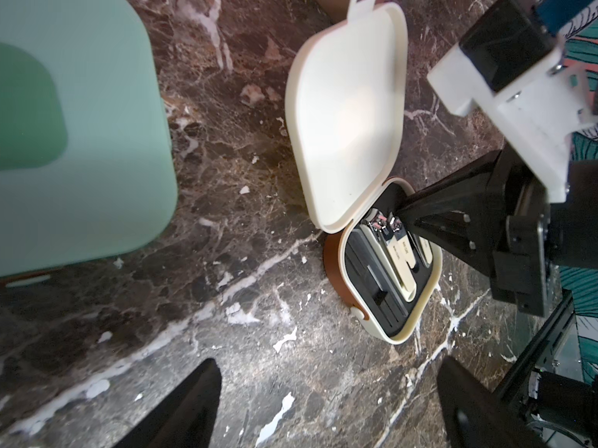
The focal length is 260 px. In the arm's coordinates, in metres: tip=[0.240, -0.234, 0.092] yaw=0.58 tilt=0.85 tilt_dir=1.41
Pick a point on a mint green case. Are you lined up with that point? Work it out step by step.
Mint green case: pixel (64, 139)
Spot straight below the gripper: (248, 326)
Error right in the image: about -0.083 m
Error up in the image: about 0.079 m
Image right, in the arm's axes = (cos(yaw), sin(yaw)) = (cos(0.58), sin(0.58)) = (0.836, 0.548)
Image up, in the arm's axes = (-sin(yaw), cos(yaw)) = (-0.548, 0.836)
Move = error right * image right + error up * image up = -0.083 * (0.836, 0.548) + 0.079 * (-0.548, 0.836) = (-0.113, 0.021) m
New position = tip + move = (0.240, -0.234) + (-0.113, 0.021) = (0.127, -0.213) m
Length of the move = sqrt((-0.113)^2 + 0.021^2) = 0.115 m
Lined up (within 0.02 m)? 0.115 >= 0.02, so no
